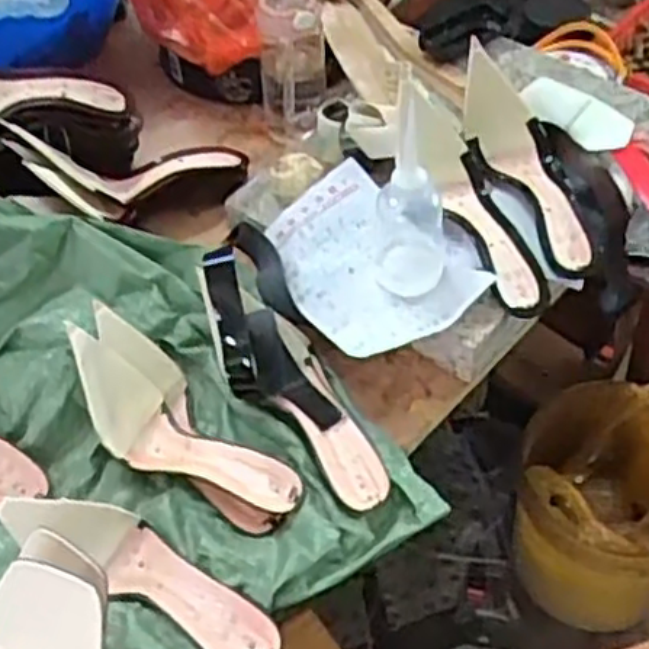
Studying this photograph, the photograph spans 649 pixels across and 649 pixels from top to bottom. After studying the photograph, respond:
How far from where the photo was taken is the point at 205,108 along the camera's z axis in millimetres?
1109

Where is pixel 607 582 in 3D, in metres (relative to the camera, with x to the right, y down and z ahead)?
(0.378, 0.345, 1.257)

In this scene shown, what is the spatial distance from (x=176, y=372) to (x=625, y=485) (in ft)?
2.82

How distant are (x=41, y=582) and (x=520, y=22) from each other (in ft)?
3.38

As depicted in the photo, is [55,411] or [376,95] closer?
[55,411]

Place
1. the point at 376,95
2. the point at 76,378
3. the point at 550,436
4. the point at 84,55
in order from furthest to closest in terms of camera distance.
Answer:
1. the point at 550,436
2. the point at 84,55
3. the point at 376,95
4. the point at 76,378

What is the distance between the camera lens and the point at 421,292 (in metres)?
0.83

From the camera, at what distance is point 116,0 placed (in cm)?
112.9

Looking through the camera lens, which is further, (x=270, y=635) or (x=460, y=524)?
(x=460, y=524)

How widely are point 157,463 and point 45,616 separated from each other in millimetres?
178

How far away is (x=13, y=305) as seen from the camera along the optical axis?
83.0 centimetres

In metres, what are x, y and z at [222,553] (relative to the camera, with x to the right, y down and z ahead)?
(-0.079, 0.178, 0.724)

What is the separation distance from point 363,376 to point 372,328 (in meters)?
0.05

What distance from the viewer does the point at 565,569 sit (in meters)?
1.28

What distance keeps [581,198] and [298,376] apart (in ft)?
1.07

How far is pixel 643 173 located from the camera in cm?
88.7

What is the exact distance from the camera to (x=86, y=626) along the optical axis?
0.60 m

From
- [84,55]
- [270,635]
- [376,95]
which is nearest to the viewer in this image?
[270,635]

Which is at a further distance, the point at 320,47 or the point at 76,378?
the point at 320,47

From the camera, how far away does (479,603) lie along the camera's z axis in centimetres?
143.0

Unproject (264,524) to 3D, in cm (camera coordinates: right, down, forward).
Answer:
(-4.8, 16.1, 74.7)

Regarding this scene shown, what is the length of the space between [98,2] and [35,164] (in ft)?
1.13

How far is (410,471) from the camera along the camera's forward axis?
0.77 metres
